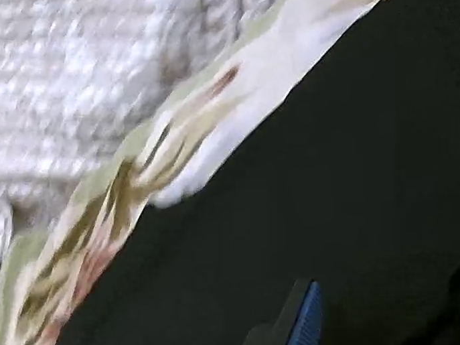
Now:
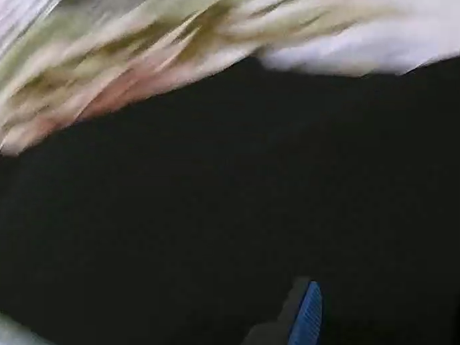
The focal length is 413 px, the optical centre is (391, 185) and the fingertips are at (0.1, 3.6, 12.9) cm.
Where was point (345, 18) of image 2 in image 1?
[203, 129]
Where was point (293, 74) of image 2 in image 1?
[184, 200]
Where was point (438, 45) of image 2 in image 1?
[264, 115]
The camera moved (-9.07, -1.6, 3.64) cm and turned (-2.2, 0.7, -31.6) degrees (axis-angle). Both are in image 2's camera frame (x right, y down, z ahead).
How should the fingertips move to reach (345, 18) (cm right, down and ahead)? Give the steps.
In image 1: (203, 129)
Lens distortion: too large to triangulate
Estimated depth ≈ 31.8 cm
Right of the camera ≈ -3.8 cm
Down from the camera ≈ -13.7 cm
Offset = (right, down, depth) - fingertips = (-3.8, -13.7, 31.8) - (0.1, 3.6, 12.9) = (-3.9, -17.3, 18.9) cm
Between the fingers? no
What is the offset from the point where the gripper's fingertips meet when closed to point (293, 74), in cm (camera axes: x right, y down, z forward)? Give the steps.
In image 1: (184, 200)
Lens distortion: too large to triangulate
Estimated depth ≈ 25.2 cm
Right of the camera ≈ -6.3 cm
Down from the camera ≈ -7.1 cm
Offset = (right, down, depth) - fingertips = (-6.3, -7.1, 25.2) - (0.1, 3.6, 12.9) = (-6.4, -10.7, 12.3) cm
Between the fingers? no
